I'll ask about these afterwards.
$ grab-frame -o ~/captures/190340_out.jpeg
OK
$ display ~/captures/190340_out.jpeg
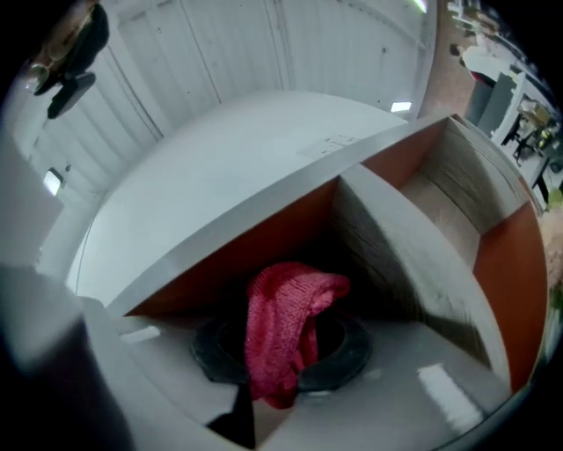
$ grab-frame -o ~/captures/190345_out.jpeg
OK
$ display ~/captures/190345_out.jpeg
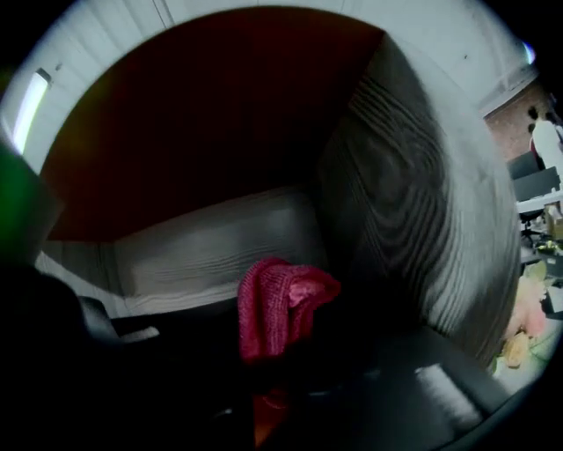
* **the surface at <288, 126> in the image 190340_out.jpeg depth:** 37.7 centimeters.
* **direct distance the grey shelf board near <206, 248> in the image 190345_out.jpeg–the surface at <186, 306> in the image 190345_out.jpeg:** 7.4 centimeters.
